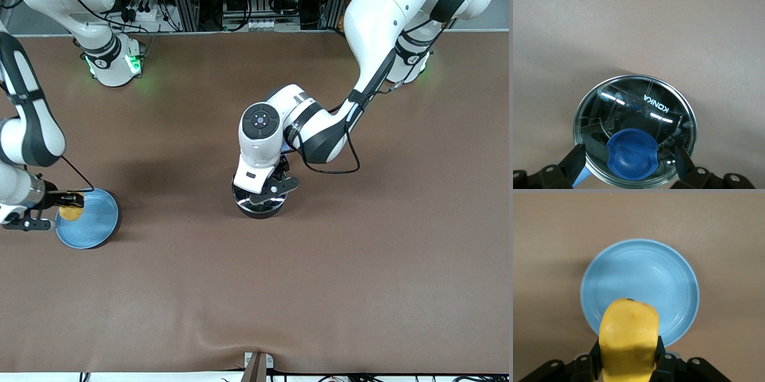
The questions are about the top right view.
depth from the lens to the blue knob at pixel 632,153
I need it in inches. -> Around 6.6 in.
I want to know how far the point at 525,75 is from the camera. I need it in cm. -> Roughly 28.4 cm from the viewpoint.
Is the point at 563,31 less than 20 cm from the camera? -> no
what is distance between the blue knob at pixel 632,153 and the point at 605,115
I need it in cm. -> Best guess: 7.5 cm.
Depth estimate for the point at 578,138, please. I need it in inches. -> Estimated at 8.4 in.
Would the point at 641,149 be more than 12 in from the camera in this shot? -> no
